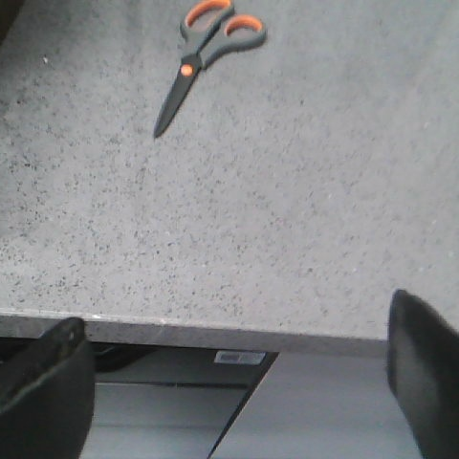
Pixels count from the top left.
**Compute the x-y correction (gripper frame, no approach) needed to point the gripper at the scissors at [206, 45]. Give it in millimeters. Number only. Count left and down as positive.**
[31, -67]

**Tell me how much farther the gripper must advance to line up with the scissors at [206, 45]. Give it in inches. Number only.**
14.2

